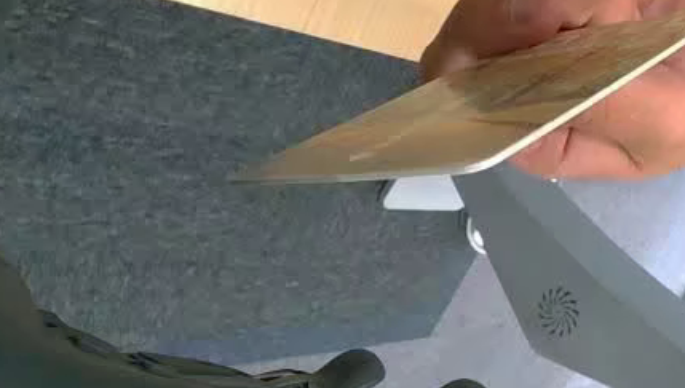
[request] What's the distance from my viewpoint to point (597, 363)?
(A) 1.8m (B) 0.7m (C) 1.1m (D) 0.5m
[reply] C
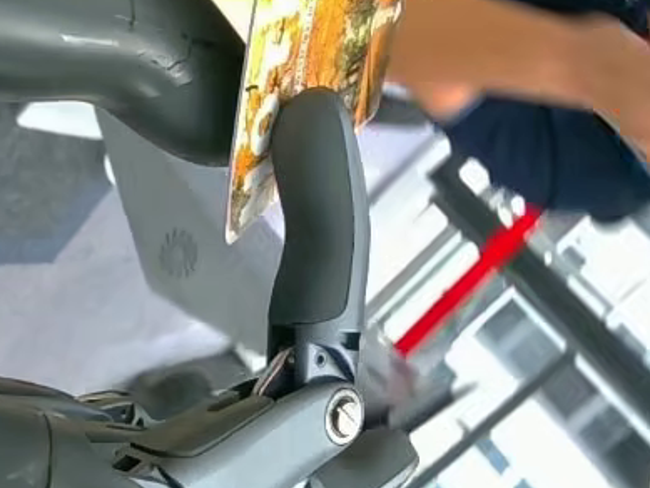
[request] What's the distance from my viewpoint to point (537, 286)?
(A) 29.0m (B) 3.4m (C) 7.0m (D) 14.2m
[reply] B
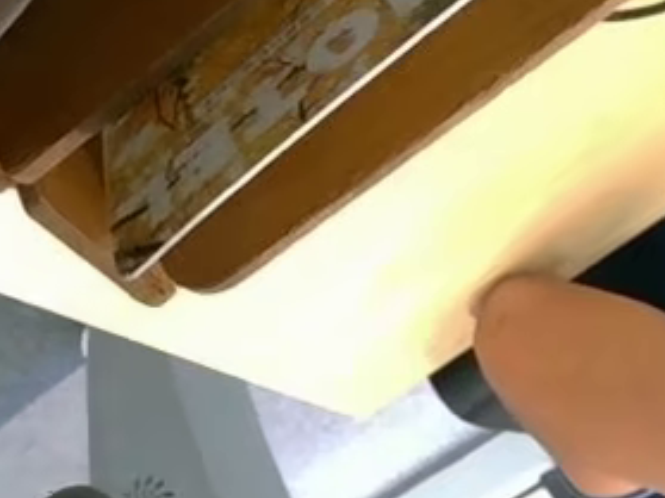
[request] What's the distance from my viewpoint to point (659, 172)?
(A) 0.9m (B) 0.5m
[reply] B
